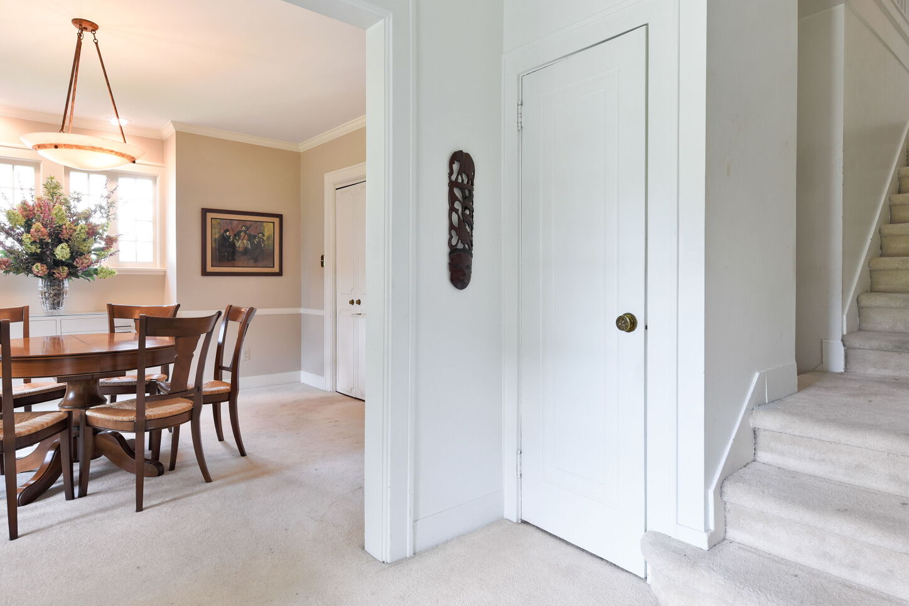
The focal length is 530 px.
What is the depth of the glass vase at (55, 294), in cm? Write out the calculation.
Endpoints: (53, 277), (53, 314)
Physical size ≈ 26.1 cm
Apparent size = 314 - 277 = 37 px
Depth = focal length * physical size / apparent size = 530 * 26.1 / 37 = 373.9 cm
